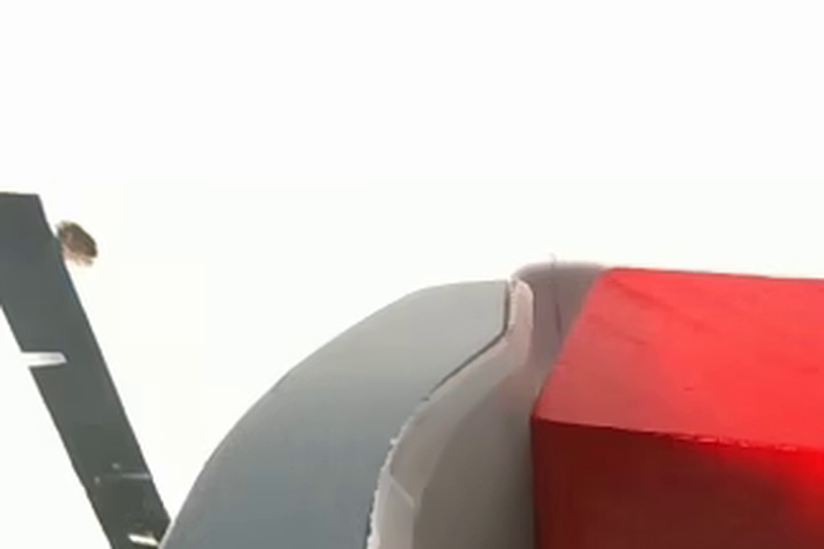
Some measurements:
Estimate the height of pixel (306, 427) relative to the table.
65mm
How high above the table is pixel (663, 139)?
0mm
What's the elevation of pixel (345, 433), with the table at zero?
66mm
